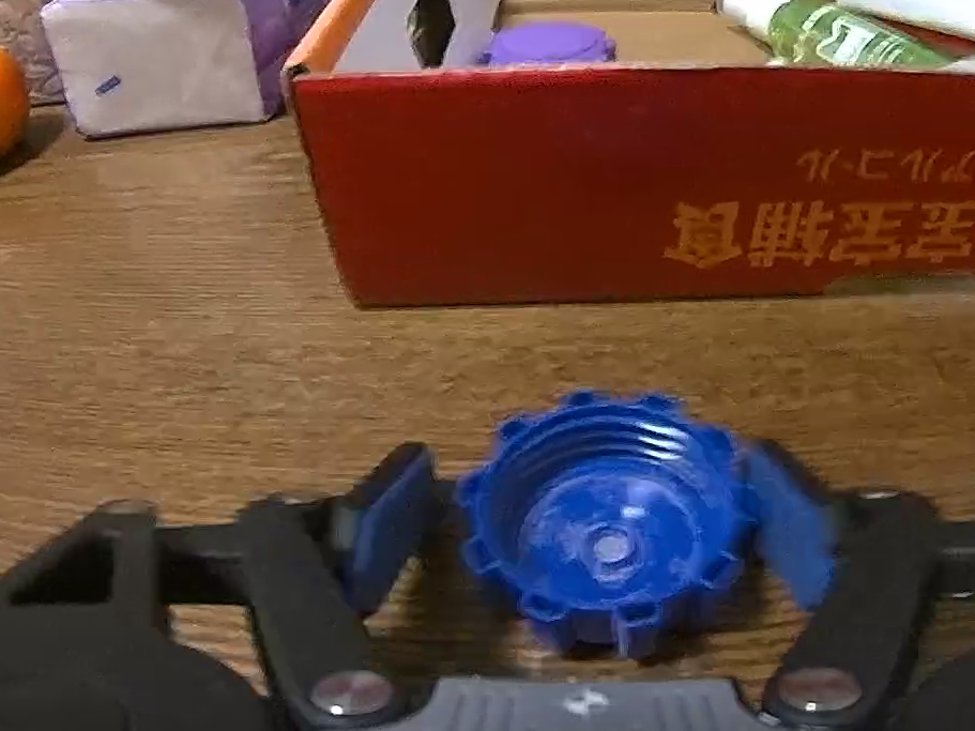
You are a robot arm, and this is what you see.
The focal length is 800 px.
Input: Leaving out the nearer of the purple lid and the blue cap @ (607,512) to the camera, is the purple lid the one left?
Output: yes
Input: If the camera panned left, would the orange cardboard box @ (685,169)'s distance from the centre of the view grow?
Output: yes
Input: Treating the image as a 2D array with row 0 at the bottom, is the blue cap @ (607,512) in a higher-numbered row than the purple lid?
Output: no
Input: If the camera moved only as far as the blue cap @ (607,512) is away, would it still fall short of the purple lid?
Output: yes
